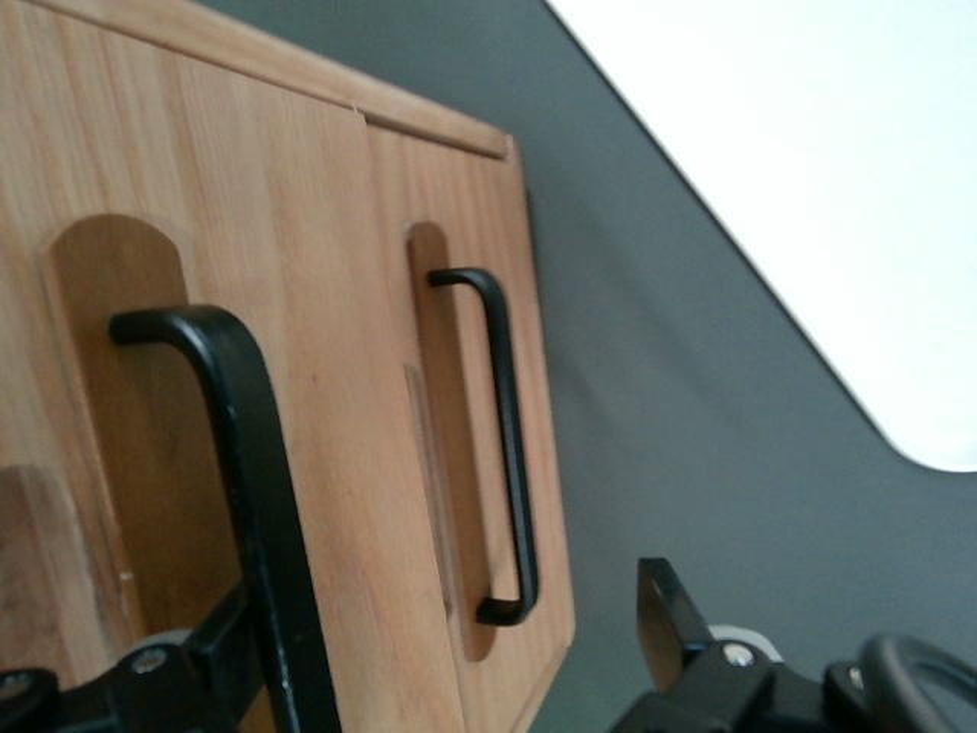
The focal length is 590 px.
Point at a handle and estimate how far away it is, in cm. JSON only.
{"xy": [222, 351], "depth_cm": 11.7}
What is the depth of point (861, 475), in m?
0.324
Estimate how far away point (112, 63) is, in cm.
13.4
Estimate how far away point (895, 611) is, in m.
0.329
